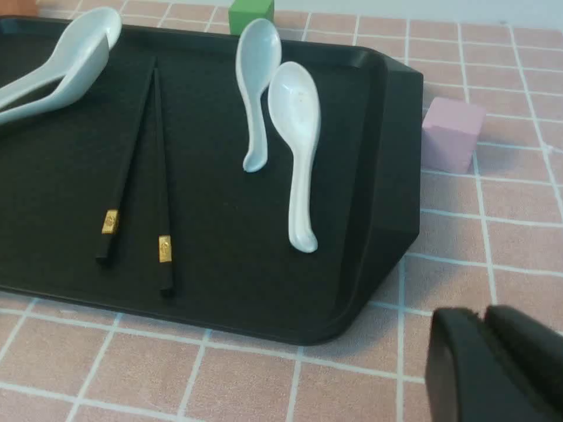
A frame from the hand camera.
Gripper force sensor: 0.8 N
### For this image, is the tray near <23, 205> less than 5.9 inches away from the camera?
No.

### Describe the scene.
A black tray sits on a pinkish tiled surface with pale grout lines, holding white spoons and a pair of dark sticks with gold bands. A pink block and a green block are outside the tray, and a dark, blurry part of the gripper shows in the lower right corner.

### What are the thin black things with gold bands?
A pair of chopsticks

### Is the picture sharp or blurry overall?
The picture is mostly clear, though the dark gripper part in the lower right corner is blurry.

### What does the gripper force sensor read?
The gripper force sensor reads 0.8 N.

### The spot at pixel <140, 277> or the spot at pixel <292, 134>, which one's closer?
The spot at pixel <140, 277>.

